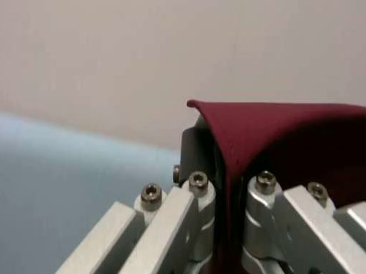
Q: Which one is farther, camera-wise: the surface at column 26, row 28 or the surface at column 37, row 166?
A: the surface at column 26, row 28
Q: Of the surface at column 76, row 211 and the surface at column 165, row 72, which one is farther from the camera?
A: the surface at column 165, row 72
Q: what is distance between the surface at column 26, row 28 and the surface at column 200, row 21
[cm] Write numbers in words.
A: forty-two centimetres
